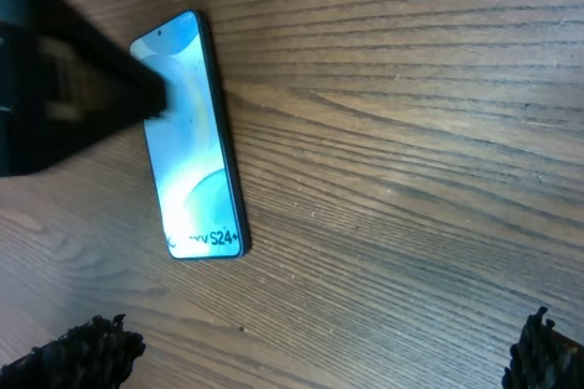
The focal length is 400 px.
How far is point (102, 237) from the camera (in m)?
0.347
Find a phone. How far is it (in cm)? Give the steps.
Pixel: (187, 136)
Edges: (166, 24), (211, 258)
Apparent size = √((211 − 166)² + (258 − 24)²) = 238 px
Actual size ≈ 15.6 cm
Distance from the camera = focal length × actual size / apparent size = 400 × 15.6 / 238 = 26.2 cm
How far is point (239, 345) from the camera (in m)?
0.279
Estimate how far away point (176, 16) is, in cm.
25.5
